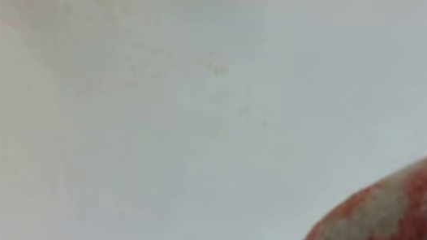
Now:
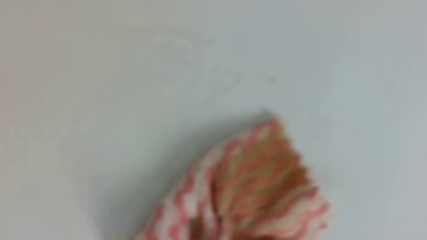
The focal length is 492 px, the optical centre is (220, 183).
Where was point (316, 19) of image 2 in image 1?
out of view
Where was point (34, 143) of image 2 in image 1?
out of view
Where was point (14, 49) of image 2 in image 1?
out of view
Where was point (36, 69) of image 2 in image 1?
out of view
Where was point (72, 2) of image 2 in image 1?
out of view
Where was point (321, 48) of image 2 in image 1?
out of view
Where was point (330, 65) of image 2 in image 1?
out of view
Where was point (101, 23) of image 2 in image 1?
out of view
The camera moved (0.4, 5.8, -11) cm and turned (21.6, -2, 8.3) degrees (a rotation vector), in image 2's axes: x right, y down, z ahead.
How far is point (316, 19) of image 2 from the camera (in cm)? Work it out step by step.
Match in image 1: out of view, so can't triangulate
Estimated depth ~ 32.1 cm
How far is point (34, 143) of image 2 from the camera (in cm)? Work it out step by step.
Match in image 1: out of view, so can't triangulate
Estimated depth ~ 29.4 cm
